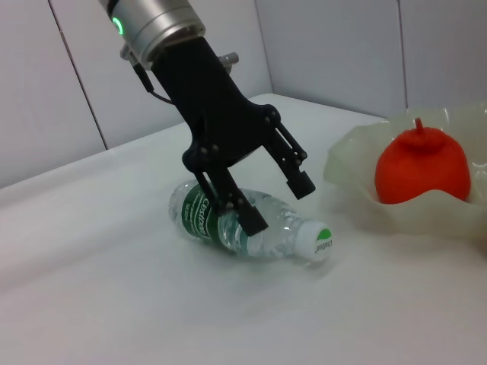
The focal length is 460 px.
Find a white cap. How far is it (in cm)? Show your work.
Position in the image: (313, 239)
Opposite edges: (310, 260), (318, 222)
Size in pixels = √((318 - 310)² + (260 - 222)²) = 39 px
True size ≈ 3.2 cm
Depth = focal length · true size / size in pixels = 460 · 3.2 / 39 = 37.7 cm
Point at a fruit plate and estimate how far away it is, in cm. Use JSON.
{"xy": [437, 213], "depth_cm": 36.7}
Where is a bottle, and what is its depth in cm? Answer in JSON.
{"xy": [291, 235], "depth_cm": 38.5}
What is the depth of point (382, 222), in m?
0.44
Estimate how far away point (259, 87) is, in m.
0.98
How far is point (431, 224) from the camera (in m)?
0.39
